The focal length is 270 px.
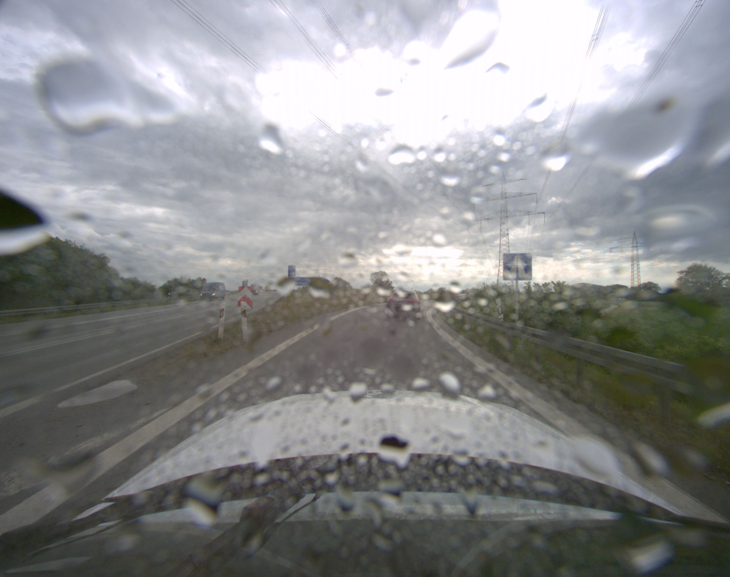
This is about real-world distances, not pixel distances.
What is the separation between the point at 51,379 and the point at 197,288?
4373mm

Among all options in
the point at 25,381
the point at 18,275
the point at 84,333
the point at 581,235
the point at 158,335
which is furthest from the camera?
the point at 18,275

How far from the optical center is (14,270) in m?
23.9

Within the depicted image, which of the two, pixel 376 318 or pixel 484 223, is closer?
pixel 484 223

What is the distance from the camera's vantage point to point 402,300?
1363 cm

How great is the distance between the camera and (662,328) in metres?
34.6

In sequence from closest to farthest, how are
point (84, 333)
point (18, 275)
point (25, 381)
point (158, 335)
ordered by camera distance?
point (25, 381) → point (158, 335) → point (84, 333) → point (18, 275)

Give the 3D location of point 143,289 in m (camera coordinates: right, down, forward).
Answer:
(-59.01, 0.57, 71.10)

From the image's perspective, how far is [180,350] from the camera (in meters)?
6.44

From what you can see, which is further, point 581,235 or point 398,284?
point 398,284

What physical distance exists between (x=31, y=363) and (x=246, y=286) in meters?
4.82

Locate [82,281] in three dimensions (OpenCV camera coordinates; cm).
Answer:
(-3649, -74, 3460)

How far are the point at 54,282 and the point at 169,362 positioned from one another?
34630 millimetres

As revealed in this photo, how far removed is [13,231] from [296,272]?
28874 millimetres

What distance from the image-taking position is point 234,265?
909cm

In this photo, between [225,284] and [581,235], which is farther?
[225,284]

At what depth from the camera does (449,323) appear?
13194mm

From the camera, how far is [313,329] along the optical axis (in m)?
9.63

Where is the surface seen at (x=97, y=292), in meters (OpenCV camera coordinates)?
(-41.74, 0.82, 41.88)

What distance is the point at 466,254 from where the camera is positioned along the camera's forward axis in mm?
8646

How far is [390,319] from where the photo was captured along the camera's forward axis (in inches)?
538

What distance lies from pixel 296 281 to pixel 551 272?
18269 millimetres

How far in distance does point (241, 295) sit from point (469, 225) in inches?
308
